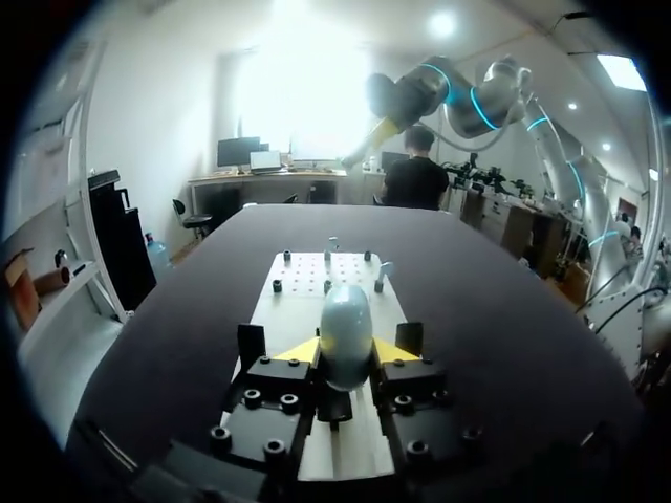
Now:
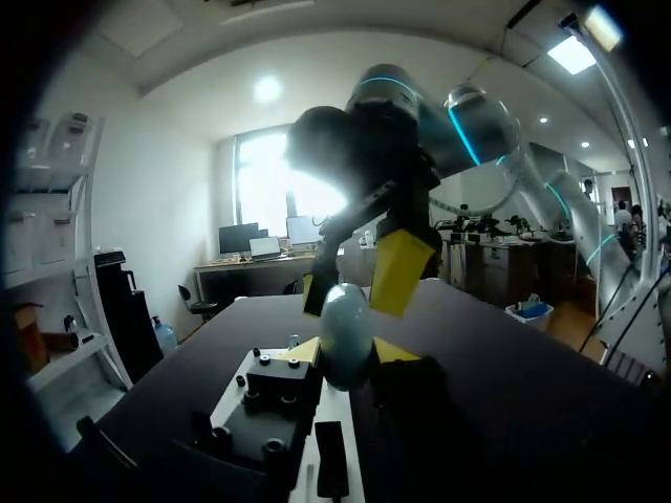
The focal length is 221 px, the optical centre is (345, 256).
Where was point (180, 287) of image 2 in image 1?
[175, 201]
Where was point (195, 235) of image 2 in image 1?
[193, 148]
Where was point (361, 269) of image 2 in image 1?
[360, 192]
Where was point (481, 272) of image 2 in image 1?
[479, 221]
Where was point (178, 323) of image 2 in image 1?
[171, 238]
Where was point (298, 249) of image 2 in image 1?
[299, 166]
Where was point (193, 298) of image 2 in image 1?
[187, 211]
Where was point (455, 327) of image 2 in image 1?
[475, 258]
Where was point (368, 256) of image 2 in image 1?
[369, 181]
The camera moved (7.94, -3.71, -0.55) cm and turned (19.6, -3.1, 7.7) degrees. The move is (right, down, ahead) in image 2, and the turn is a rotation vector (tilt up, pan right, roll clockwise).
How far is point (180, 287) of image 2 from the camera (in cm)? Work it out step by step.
Match in image 1: (175, 201)
Lens distortion: too large to triangulate
Depth: about 149.2 cm
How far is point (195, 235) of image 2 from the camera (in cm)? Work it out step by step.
Match in image 1: (193, 148)
Lens distortion: too large to triangulate
Depth: about 219.6 cm
